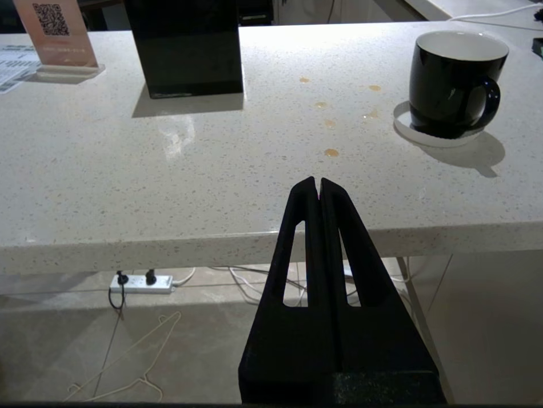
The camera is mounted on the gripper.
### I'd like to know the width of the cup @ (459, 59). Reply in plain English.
The estimated width of the cup @ (459, 59) is 9.1 cm.

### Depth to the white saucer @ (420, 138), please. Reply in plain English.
The photo places the white saucer @ (420, 138) at a depth of 42.5 cm.

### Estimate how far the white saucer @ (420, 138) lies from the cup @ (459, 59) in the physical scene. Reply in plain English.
Going straight from the cup @ (459, 59) to the white saucer @ (420, 138) covers 8.9 cm.

